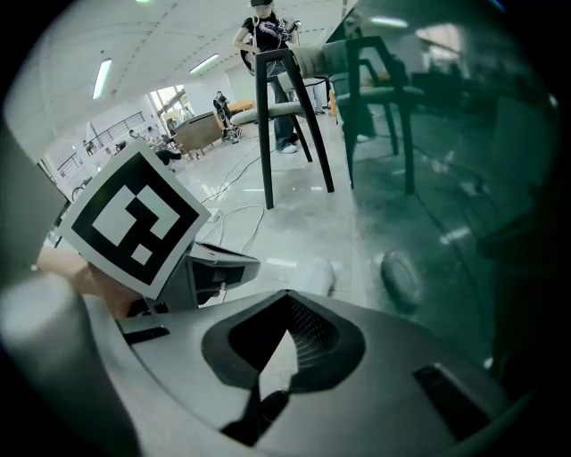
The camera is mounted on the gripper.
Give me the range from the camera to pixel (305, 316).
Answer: 0.08 m
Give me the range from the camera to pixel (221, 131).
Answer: 2.37 m
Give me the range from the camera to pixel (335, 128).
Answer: 1.51 m
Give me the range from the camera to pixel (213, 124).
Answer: 2.15 m
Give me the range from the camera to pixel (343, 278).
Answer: 0.39 m
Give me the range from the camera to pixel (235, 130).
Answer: 2.26 m
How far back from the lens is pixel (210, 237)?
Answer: 0.63 m
